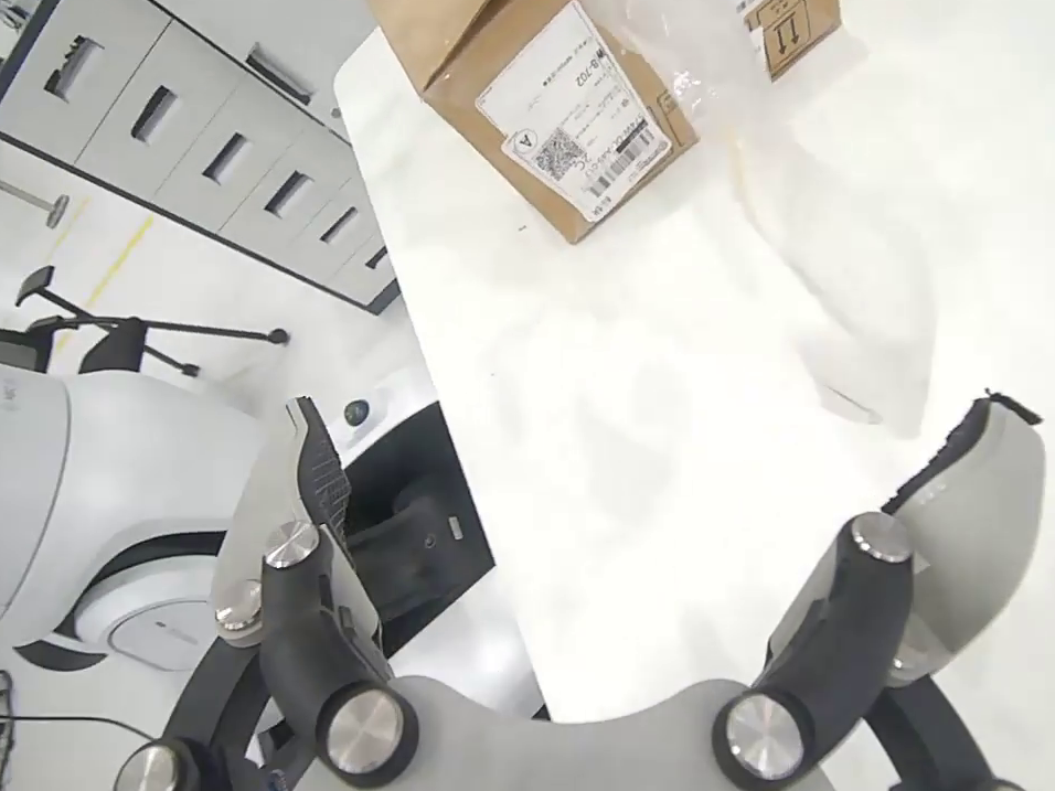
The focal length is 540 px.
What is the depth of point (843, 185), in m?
0.319
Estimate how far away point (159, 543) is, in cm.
45.1
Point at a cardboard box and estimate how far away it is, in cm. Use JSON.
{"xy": [480, 19], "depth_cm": 26.9}
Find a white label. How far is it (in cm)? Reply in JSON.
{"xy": [573, 119], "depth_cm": 32.9}
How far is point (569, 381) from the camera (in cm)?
37.2
